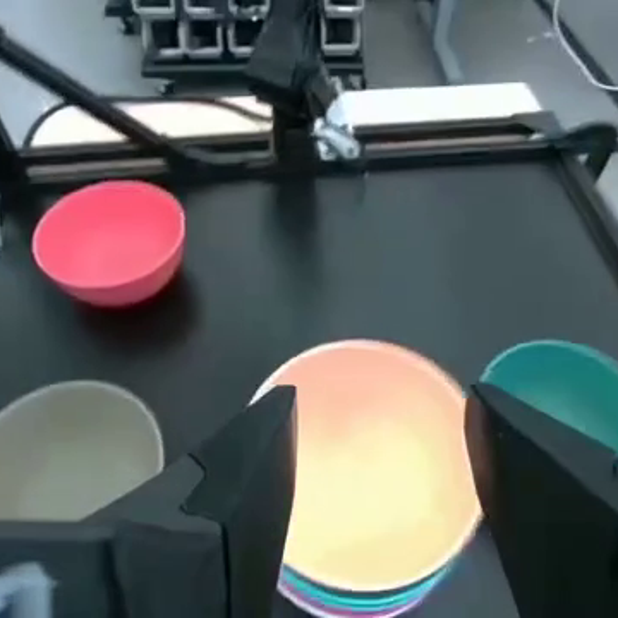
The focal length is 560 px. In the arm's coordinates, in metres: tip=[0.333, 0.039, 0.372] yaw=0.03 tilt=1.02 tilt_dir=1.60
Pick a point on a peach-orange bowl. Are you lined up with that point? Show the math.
Peach-orange bowl: at (387, 507)
Spot straight below the gripper: below the image
Offset right in the image ~ 0.024 m
Offset up in the image ~ 0.054 m
Image right, in the arm's axes = (cos(yaw), sin(yaw)) = (cos(0.03), sin(0.03)) = (1.000, 0.030)
Image up, in the arm's axes = (-sin(yaw), cos(yaw)) = (-0.030, 1.000)
Move = offset right * image right + offset up * image up = 0.024 * (1.000, 0.030) + 0.054 * (-0.030, 1.000) = (0.022, 0.055) m
New position = tip + move = (0.333, 0.039) + (0.022, 0.055) = (0.355, 0.094) m
Distance to move = sqrt(0.022**2 + 0.055**2) = 0.059 m
Lined up (within 0.02 m)? 0.059 >= 0.02, so no
